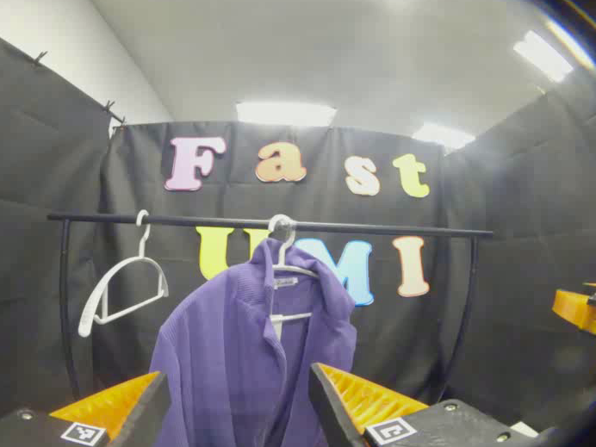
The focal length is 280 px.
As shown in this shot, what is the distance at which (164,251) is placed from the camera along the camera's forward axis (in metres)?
1.155

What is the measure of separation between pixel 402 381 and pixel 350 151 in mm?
1470

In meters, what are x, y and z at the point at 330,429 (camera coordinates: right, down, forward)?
(0.022, 0.101, 0.089)

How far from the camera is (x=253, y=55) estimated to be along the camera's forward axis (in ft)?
7.904

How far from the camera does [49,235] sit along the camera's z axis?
80.1 cm

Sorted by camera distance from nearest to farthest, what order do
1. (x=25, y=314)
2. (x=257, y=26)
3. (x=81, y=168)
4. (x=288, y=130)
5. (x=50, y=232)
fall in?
(x=25, y=314) → (x=50, y=232) → (x=81, y=168) → (x=288, y=130) → (x=257, y=26)

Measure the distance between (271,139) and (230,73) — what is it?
2.085m

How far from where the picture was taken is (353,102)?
10.818 feet

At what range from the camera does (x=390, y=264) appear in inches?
51.51

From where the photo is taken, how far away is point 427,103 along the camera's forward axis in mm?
3033

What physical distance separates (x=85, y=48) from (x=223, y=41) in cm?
138.2

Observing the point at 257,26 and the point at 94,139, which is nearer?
the point at 94,139

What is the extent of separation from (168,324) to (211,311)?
2.45 inches

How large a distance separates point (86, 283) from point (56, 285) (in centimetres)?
17.6

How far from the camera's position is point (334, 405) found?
9.9cm

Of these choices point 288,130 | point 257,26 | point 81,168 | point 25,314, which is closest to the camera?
point 25,314

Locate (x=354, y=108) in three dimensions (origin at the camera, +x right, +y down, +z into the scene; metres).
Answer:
(0.858, -1.754, 3.448)

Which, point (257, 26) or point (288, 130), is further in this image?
point (257, 26)

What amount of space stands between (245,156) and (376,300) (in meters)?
1.046

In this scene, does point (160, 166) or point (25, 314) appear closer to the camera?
point (25, 314)

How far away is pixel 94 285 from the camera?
1007 mm

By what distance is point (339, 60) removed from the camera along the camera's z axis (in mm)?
2485

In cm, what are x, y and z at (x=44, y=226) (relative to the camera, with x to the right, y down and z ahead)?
(-102.4, 0.5, 77.2)
